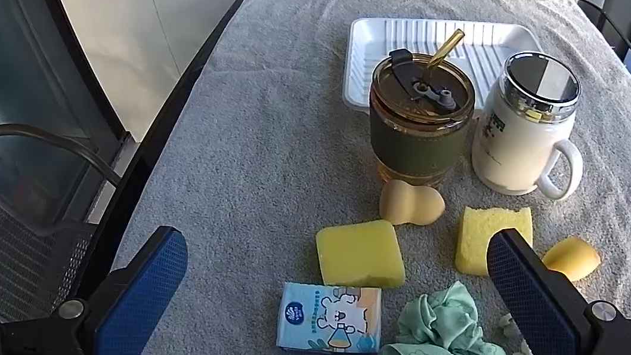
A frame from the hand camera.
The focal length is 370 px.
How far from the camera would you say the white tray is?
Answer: 0.504 metres.
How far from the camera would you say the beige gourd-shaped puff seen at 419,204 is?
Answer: 0.303 metres.
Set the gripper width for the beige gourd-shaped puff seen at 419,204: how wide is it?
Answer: 0.033 metres.
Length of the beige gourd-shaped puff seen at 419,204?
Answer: 0.057 metres.
